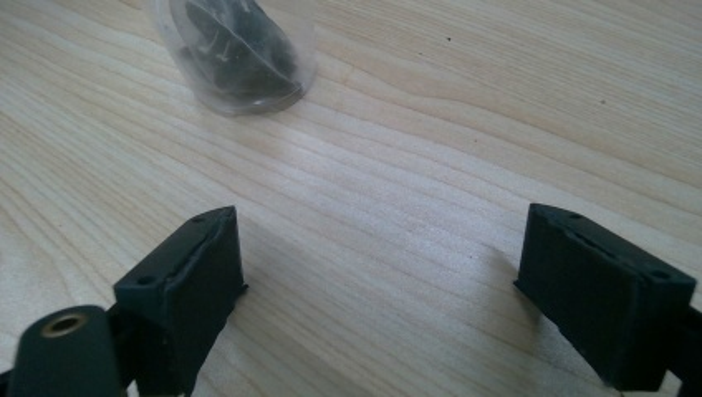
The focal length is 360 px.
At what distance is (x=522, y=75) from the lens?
0.142m

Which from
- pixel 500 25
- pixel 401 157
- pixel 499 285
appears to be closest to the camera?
pixel 499 285

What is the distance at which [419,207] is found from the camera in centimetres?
11.3

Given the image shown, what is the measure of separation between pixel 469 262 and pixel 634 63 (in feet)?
0.382

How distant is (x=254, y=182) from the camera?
117mm

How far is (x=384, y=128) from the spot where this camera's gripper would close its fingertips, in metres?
0.035

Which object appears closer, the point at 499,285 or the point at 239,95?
the point at 499,285

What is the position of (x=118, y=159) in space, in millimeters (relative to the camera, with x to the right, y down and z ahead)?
(-79, -13, 121)

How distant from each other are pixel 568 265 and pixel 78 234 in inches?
5.16

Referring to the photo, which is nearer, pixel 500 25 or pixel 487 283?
pixel 487 283

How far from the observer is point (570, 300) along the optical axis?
2.83 inches

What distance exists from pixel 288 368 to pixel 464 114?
0.102m

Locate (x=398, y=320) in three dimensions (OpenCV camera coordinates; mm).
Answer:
(13, 33, 96)

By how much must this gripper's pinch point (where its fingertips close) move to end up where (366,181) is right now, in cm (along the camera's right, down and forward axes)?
(-0.4, -1.2, 0.5)

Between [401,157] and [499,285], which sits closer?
[499,285]

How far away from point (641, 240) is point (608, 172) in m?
0.024

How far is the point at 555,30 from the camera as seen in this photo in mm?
155

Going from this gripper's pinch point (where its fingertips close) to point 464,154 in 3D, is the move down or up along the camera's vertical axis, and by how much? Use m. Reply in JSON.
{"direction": "up", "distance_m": 0.021}

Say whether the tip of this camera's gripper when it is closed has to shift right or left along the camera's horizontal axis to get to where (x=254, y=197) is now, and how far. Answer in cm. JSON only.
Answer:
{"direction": "left", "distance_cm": 3.9}

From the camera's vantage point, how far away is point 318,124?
0.423 feet

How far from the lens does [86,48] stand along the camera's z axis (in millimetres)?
149

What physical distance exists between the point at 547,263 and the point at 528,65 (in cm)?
10.0

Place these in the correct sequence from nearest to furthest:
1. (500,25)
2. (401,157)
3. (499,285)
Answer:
(499,285), (401,157), (500,25)

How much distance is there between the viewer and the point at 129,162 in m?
0.121

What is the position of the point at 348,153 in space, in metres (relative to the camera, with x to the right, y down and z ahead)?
(-0.001, -0.015, 0.123)

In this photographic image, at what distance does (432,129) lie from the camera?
0.128 meters
